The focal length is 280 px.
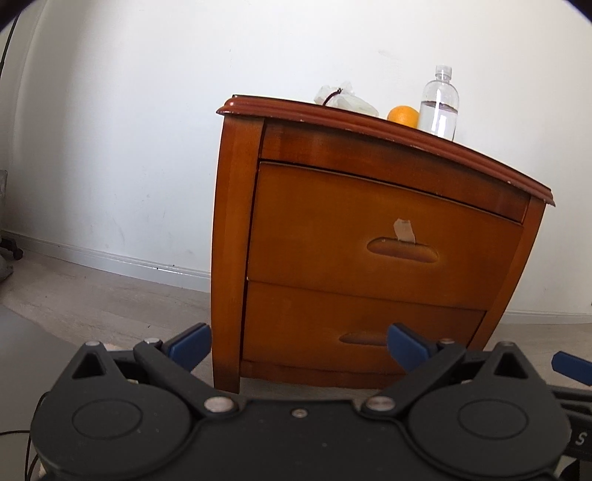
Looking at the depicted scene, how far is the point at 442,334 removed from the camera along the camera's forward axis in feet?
1.29

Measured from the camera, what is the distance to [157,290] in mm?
748

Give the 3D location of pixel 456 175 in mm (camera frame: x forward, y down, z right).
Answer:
(296, -101, 193)

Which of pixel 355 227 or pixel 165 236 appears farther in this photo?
pixel 165 236

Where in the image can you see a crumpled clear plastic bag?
(346, 98)

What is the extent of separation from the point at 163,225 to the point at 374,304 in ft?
2.09

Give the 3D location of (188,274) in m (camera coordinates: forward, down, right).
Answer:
(0.778, 0.057, -0.338)

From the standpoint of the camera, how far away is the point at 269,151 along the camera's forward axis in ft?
0.96

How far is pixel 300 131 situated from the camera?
28.2cm

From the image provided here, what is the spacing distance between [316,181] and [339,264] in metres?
0.11

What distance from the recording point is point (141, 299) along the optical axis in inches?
27.31

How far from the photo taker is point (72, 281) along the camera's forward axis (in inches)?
26.29

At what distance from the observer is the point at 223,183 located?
0.990 ft

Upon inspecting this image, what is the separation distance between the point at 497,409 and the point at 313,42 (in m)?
0.77

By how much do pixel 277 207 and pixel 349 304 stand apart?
163mm

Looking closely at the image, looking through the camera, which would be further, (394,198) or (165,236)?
(165,236)

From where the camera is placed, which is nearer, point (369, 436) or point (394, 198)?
point (369, 436)

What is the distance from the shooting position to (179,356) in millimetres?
103
